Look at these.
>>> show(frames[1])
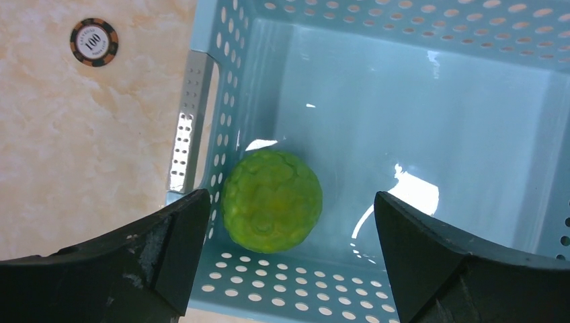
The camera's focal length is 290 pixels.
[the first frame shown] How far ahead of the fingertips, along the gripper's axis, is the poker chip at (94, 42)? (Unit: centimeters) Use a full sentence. Projected onto the approach axis, the distance from the fingertips to the poker chip at (94, 42) comes to 15.2 centimeters.
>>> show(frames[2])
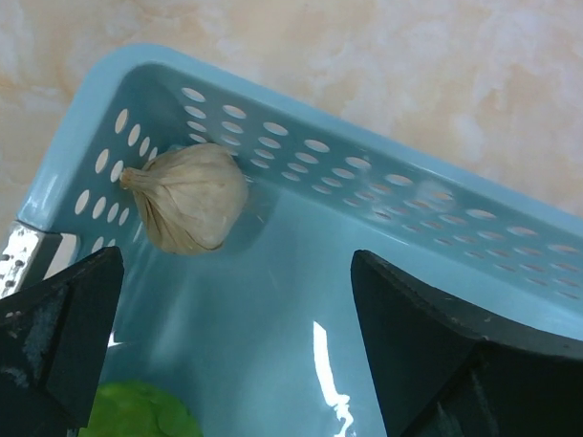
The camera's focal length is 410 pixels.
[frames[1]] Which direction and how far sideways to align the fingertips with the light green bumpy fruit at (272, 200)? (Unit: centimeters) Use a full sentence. The side-to-side move that centers the gripper on the light green bumpy fruit at (272, 200) is 1.1 centimeters to the left.
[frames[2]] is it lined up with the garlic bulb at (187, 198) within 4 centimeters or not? Yes.
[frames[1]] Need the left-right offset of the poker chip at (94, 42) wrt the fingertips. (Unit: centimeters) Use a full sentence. For the fingers to line up with the poker chip at (94, 42), the hand should shift 16.5 centimeters to the left.
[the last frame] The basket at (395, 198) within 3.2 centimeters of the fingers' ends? No.
